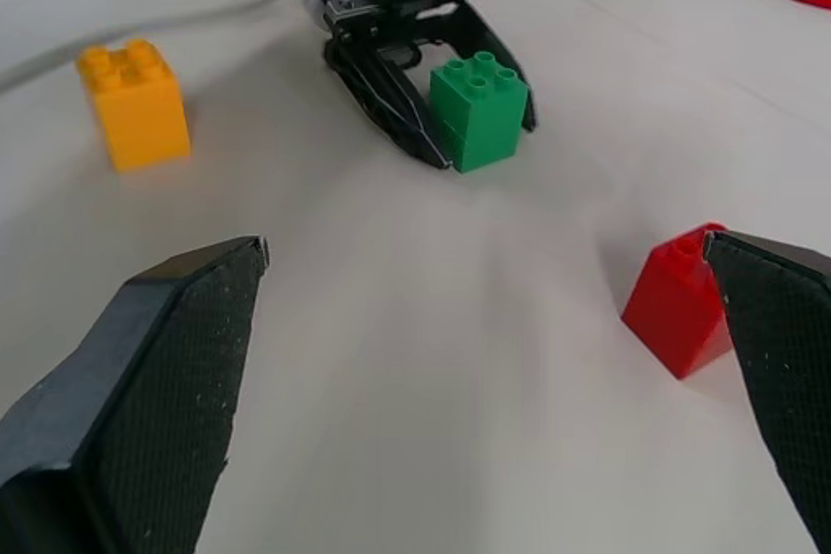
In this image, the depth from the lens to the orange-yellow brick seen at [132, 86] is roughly 25cm.
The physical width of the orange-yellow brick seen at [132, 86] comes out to 3cm.
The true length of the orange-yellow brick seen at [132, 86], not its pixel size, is 5cm.
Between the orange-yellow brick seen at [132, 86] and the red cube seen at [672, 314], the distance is 22cm.
